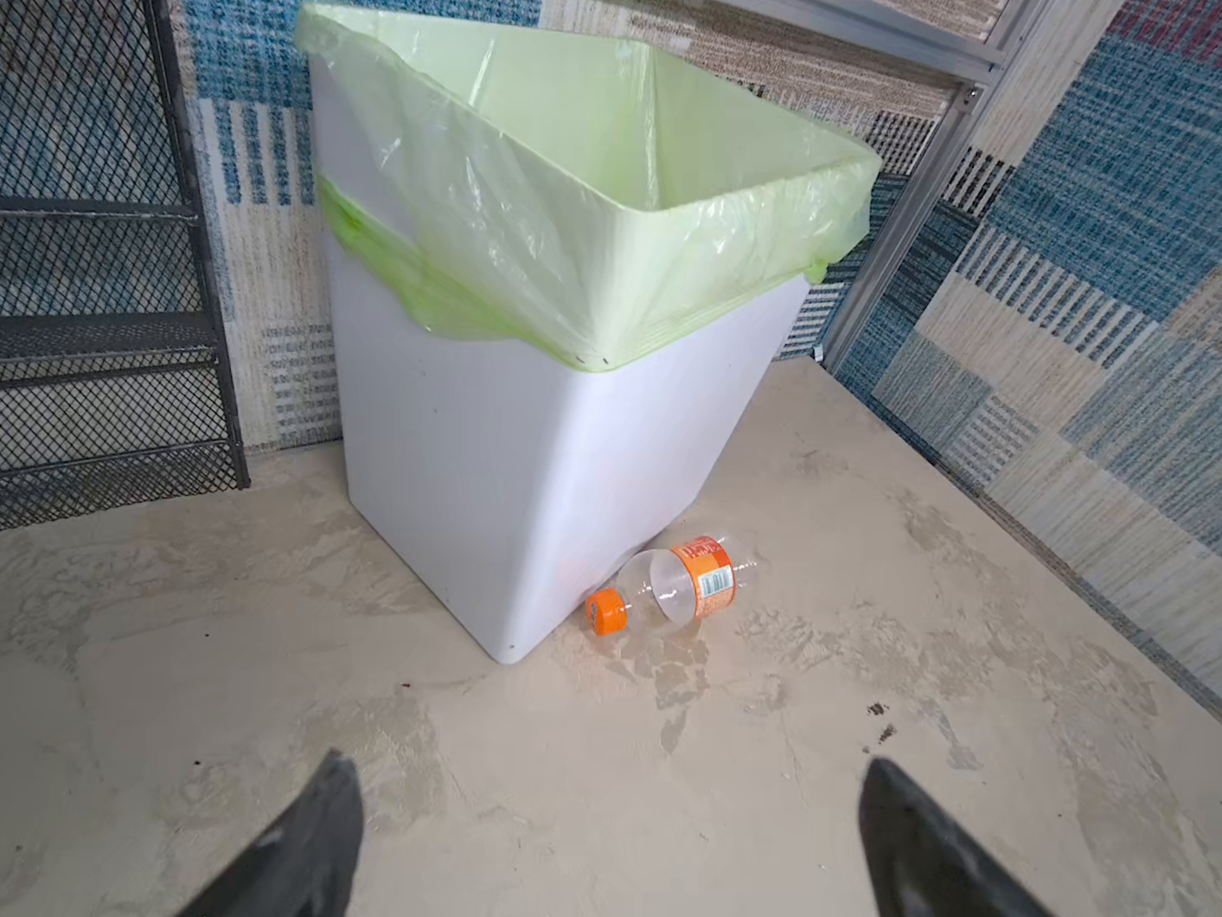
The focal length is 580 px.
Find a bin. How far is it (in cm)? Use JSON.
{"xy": [587, 215], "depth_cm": 20.8}
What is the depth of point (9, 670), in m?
0.333
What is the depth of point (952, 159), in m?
0.721
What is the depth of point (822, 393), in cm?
81.0
